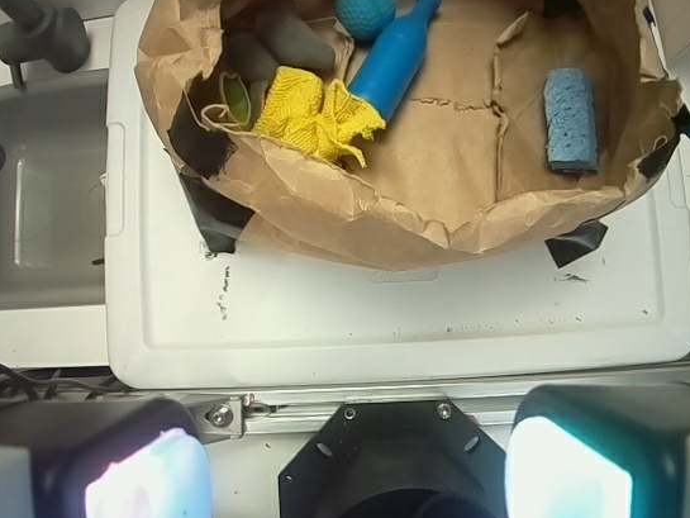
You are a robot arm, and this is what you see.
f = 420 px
closer one (the blue sponge @ (571, 119), the grey sink @ (33, 195))	the blue sponge
closer one (the spot at (372, 308), the spot at (79, 74))	the spot at (372, 308)
closer one (the spot at (452, 5), the spot at (290, 132))	the spot at (290, 132)
viewer distance to the white lid @ (400, 328)	10.8 inches
the spot at (547, 272) distance to camera	10.9 inches
